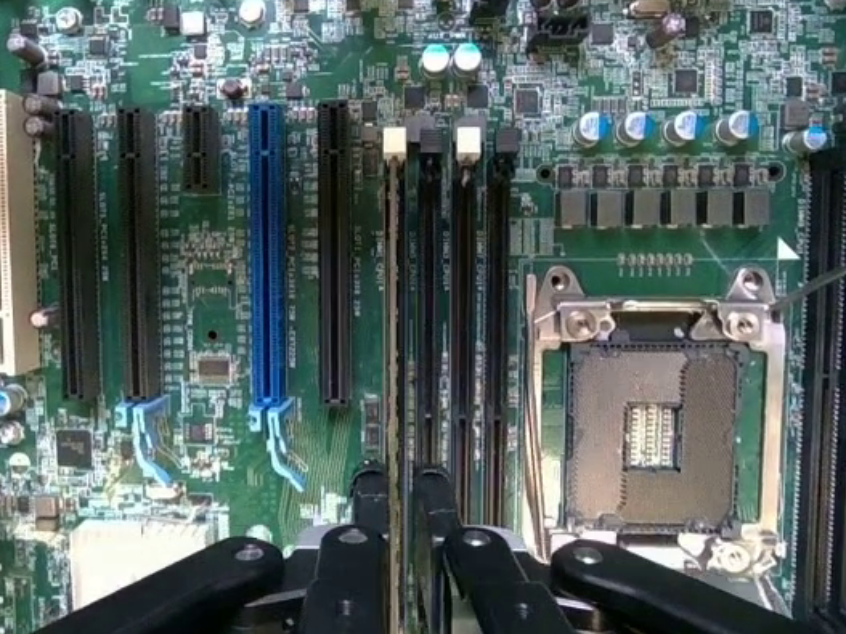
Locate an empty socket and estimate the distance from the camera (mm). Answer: <662, 429>, 191 mm
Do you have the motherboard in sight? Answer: Yes
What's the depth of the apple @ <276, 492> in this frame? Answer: There isn't an apple in this view.
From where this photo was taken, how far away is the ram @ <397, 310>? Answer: I'd estimate 193 mm.
